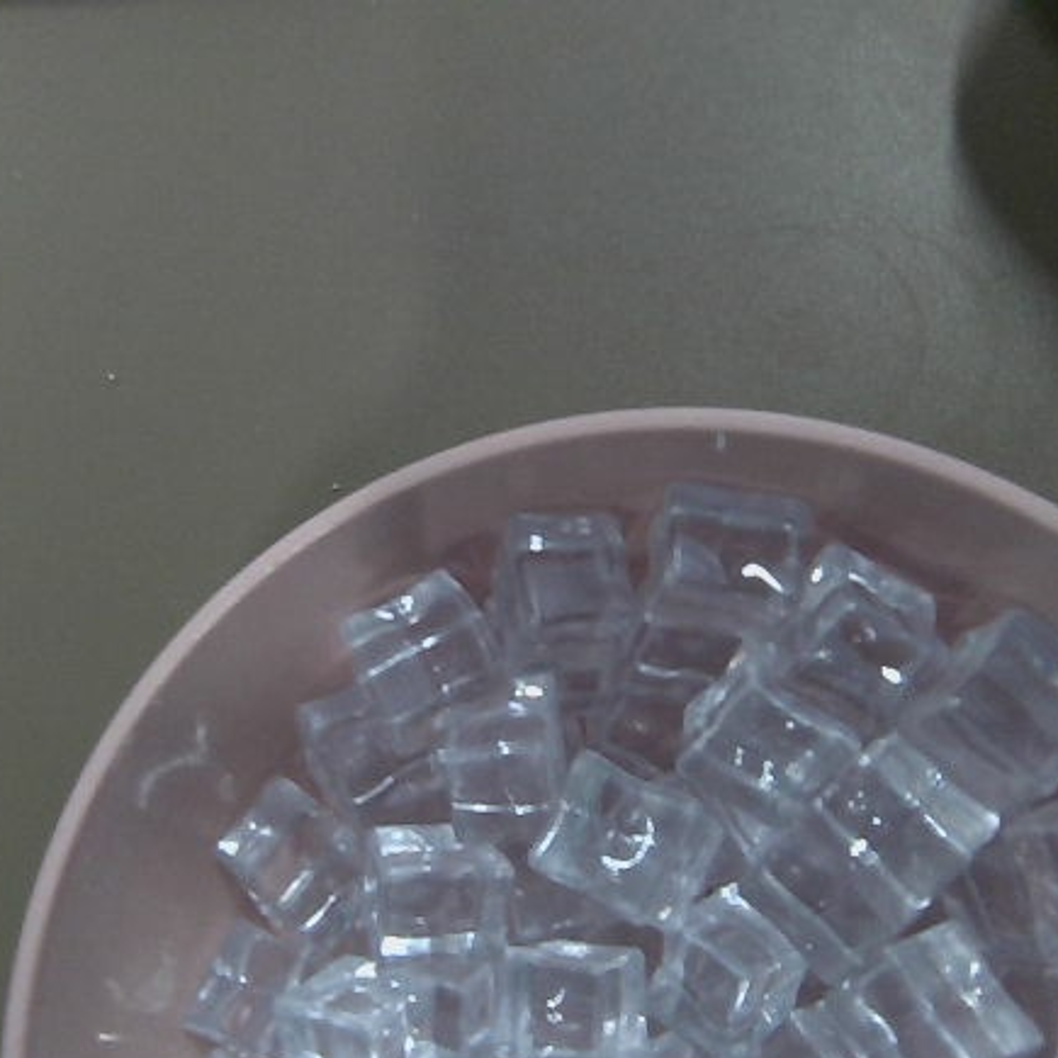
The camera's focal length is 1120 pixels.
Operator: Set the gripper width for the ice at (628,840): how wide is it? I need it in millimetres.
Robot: Something like 28mm.
